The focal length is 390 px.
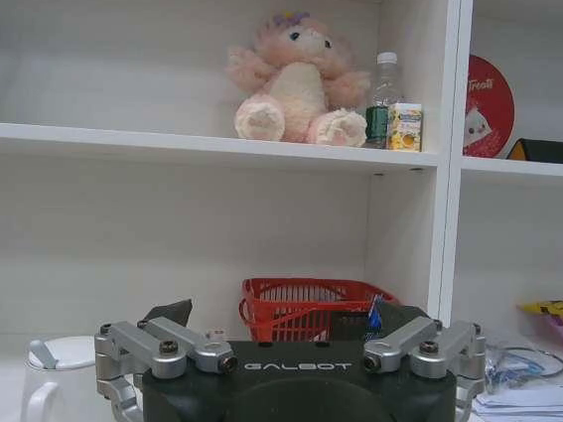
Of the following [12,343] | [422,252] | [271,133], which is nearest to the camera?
[271,133]

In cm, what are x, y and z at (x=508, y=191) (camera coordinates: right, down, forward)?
(49.1, -4.3, 85.6)

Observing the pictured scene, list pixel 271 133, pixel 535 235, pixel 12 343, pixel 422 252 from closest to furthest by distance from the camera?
pixel 271 133 < pixel 422 252 < pixel 12 343 < pixel 535 235

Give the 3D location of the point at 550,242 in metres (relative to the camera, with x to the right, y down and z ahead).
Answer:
(0.597, 0.071, 0.879)

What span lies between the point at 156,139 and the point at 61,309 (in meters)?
0.426

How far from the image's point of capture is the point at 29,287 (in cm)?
68.7

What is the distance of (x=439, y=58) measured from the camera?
22.53 inches

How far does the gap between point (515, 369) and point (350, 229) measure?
357mm

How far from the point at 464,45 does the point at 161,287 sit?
2.104ft

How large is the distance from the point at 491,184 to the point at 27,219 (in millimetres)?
910

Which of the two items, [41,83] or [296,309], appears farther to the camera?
[41,83]

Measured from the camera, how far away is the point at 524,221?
0.865 m

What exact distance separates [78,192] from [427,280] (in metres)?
0.613

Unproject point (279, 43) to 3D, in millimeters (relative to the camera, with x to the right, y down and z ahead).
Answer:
(-4, -286, 663)

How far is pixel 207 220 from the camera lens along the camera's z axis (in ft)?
2.426

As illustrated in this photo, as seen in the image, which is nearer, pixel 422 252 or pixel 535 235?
pixel 422 252

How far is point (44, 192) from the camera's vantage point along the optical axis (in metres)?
0.686

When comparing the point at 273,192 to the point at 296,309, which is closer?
the point at 296,309

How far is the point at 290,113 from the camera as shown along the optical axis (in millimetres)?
611

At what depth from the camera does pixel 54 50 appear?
0.682 meters

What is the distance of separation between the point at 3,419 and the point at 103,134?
0.355 metres

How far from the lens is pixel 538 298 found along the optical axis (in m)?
0.877

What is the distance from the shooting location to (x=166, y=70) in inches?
28.26
